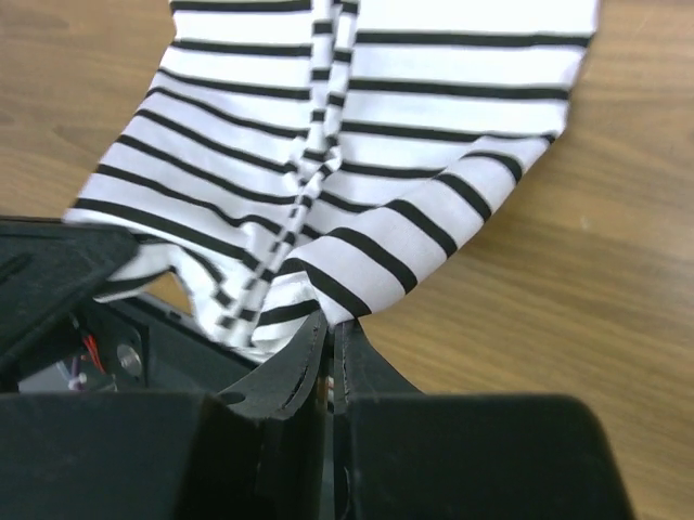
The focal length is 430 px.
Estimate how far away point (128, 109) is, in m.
0.269
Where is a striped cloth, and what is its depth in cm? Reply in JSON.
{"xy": [317, 148], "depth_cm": 20.3}
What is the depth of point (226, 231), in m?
0.195
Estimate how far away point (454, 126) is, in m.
0.176
